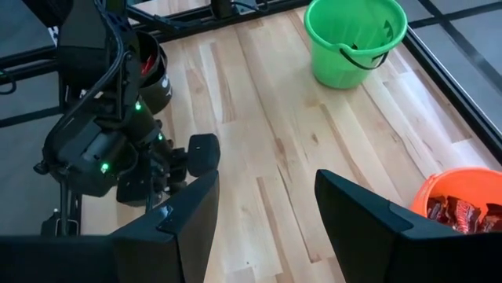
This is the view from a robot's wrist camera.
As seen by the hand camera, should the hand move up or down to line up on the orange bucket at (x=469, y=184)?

down

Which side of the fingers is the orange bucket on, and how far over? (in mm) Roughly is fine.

right: 281

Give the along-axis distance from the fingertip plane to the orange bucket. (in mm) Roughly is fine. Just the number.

199

